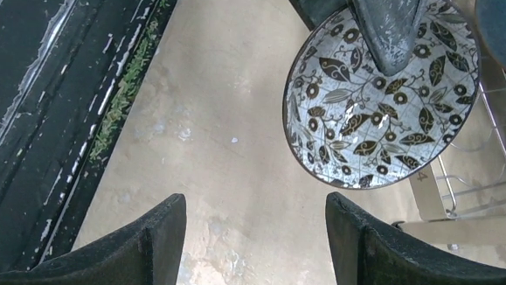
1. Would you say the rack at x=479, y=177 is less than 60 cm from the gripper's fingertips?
Yes
